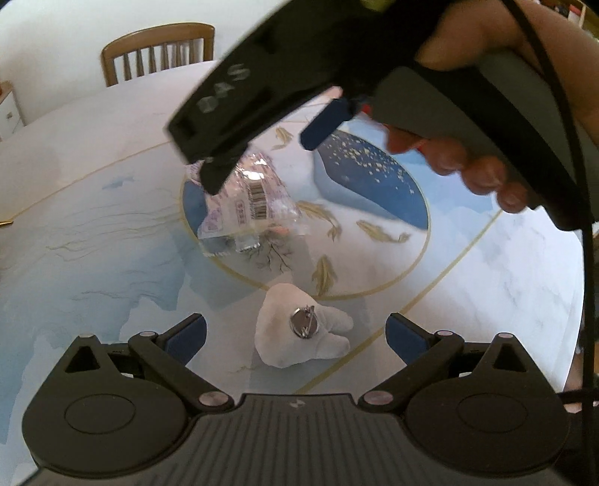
packet visible? Yes.
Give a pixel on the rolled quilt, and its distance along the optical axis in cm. No rolled quilt in view.
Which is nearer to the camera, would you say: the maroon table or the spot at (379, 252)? Not in this picture.
Give the 3D distance separating the white plush toy at (300, 329) and the spot at (289, 405). (in cm) 9.7 cm.
How far back from the table at (112, 243) is the spot at (330, 147) along the optical axis? (in cm) 11.3 cm.
